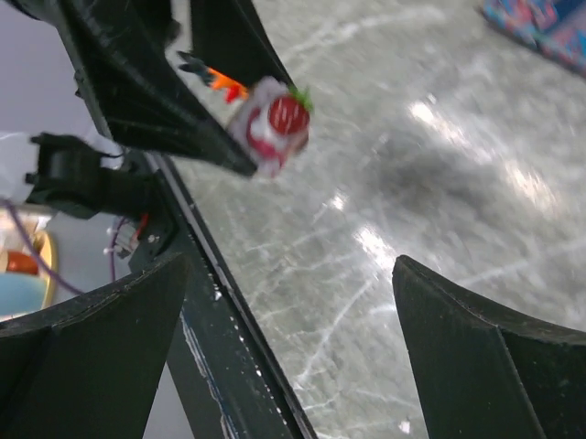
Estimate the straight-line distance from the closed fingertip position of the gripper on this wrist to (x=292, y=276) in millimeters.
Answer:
190

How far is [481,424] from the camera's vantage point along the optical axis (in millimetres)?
77

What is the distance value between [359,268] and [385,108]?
13.7cm

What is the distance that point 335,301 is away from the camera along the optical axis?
0.994 ft

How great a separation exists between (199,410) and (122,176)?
30.7 centimetres

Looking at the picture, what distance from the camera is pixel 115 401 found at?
9.4 centimetres

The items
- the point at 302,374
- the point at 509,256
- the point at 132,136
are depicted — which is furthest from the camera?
the point at 302,374

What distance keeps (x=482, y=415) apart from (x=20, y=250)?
3.123 ft

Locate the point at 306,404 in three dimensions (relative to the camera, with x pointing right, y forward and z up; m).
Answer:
(0.005, 0.304, -0.159)

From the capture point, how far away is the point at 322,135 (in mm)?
342

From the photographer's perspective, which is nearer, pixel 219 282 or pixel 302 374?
pixel 302 374

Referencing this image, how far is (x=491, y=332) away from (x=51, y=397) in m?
0.088

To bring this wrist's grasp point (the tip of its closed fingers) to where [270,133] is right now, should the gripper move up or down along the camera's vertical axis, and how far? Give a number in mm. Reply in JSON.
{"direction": "up", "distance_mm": 60}

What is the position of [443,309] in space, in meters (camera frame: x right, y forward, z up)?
(0.038, 0.095, -0.024)

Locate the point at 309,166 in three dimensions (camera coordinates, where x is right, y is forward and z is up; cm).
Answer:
(0.9, 34.5, 4.9)

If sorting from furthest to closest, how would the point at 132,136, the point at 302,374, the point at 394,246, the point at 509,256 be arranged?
the point at 302,374 > the point at 394,246 > the point at 509,256 > the point at 132,136

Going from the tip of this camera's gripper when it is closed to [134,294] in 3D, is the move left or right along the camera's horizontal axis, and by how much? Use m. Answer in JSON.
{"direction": "left", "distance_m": 0.043}

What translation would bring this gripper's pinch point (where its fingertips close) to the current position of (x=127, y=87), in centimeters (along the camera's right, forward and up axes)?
(-7.8, 2.3, 8.1)

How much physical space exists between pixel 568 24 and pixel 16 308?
0.842 metres

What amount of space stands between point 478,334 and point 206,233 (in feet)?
1.262

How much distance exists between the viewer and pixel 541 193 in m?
0.224

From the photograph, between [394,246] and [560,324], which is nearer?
[560,324]

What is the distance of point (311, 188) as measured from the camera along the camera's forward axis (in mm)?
340

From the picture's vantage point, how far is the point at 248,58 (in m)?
0.214

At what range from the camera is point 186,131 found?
0.184 metres

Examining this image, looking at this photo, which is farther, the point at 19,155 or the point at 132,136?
the point at 19,155

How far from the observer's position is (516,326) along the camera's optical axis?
0.074 metres
